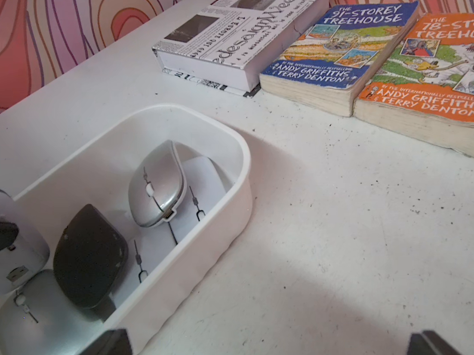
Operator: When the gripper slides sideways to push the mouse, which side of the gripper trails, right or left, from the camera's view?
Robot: Right
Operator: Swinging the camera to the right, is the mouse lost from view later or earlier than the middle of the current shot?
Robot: Earlier
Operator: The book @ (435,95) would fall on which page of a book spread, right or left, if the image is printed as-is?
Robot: Right
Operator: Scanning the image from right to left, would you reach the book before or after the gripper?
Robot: Before
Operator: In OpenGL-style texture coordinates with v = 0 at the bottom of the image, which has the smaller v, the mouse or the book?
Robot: The mouse
